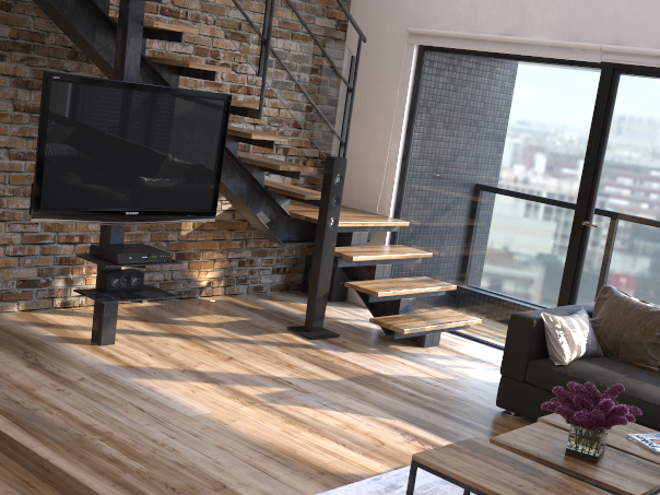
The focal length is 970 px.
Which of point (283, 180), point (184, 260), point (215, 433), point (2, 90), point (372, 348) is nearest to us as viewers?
point (215, 433)

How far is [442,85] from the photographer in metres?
7.18

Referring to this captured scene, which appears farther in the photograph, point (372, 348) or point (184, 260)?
point (184, 260)

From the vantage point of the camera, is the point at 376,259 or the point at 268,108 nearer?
the point at 376,259

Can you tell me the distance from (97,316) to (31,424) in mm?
1389

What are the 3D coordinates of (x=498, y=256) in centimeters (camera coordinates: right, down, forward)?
(120, 6, 686)

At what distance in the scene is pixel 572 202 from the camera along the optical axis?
6.45 metres

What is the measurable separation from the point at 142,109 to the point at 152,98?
86 millimetres

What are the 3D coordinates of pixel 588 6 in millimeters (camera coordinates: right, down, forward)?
(1668, -1554, 6279)

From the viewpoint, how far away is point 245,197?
6.69 m

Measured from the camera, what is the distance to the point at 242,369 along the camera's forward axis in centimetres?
555

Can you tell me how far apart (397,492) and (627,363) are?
1.94 m

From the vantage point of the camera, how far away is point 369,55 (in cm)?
757

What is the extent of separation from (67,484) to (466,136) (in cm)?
415

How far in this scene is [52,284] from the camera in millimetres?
6286

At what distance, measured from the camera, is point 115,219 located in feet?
17.7

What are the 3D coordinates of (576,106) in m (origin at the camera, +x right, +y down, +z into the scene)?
(1.63, -0.93, 6.42)

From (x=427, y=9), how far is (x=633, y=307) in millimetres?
2895

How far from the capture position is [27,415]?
175 inches

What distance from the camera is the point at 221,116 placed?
5.76m

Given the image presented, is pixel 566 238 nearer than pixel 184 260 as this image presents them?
Yes

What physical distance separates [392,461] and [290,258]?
3.52 m

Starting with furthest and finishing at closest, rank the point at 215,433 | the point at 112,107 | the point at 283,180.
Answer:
1. the point at 283,180
2. the point at 112,107
3. the point at 215,433
